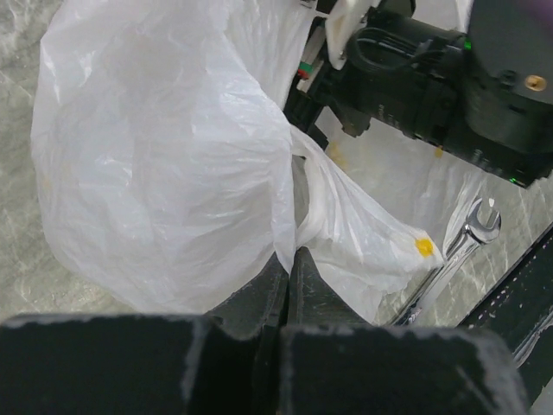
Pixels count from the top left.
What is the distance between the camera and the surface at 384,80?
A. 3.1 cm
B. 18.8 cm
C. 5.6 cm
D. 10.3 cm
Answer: B
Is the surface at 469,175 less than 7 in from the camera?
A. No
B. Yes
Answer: A
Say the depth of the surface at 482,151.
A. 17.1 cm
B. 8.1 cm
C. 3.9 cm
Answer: A
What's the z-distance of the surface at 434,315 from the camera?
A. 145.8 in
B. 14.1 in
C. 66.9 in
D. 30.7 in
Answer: B
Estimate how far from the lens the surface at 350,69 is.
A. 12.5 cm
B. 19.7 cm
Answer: B
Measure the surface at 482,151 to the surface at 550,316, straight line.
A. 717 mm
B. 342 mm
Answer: B
